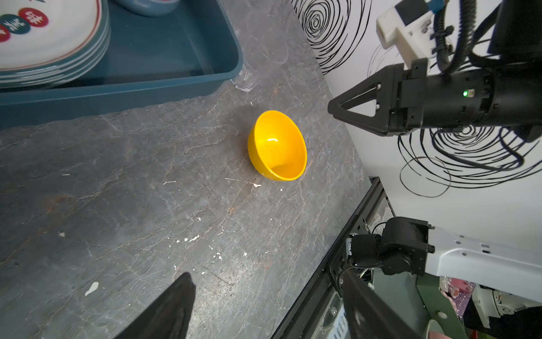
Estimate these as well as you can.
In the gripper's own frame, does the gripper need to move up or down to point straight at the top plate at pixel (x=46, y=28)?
To aim directly at the top plate at pixel (x=46, y=28), the end effector must shift, in its own frame, up.
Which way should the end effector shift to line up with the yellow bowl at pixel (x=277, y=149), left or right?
Looks like right.
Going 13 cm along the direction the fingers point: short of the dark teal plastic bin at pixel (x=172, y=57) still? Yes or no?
Yes.
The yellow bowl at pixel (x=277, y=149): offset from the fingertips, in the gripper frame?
Move 0.019 m right, 0.033 m down and 0.269 m forward.
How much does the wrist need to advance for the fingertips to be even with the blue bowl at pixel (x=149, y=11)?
Around 0.253 m forward.
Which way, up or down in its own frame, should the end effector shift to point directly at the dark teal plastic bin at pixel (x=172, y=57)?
You'd move up.
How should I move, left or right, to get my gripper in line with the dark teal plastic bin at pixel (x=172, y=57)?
The answer is left.
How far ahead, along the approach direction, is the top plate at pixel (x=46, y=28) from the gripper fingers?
Roughly 0.158 m.
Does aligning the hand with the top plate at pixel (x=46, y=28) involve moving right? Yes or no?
No.
